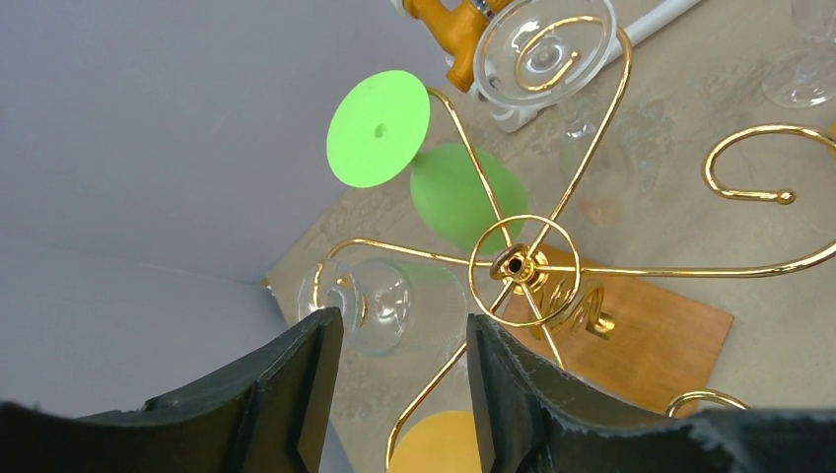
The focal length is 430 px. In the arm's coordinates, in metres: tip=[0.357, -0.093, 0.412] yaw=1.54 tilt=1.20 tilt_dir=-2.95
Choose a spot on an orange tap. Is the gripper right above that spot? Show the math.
Orange tap: at (456, 27)
Where the gripper would land: (588, 350)
Gap right in the picture: about -0.016 m
Gap up in the picture: about 0.205 m
Picture right, in the arm's axes = (cos(yaw), sin(yaw)) = (cos(1.54), sin(1.54)) = (0.031, 1.000)
Picture up, in the arm's axes = (-sin(yaw), cos(yaw)) = (-1.000, 0.031)
Move = gap right * picture right + gap up * picture up = -0.016 * (0.031, 1.000) + 0.205 * (-1.000, 0.031) = (-0.205, -0.010) m
Target = tip + move = (0.357, -0.093) + (-0.205, -0.010) = (0.152, -0.103) m
Length of the move = sqrt((-0.205)^2 + (-0.010)^2) = 0.205 m
Lined up (within 0.02 m)? 0.205 >= 0.02, so no
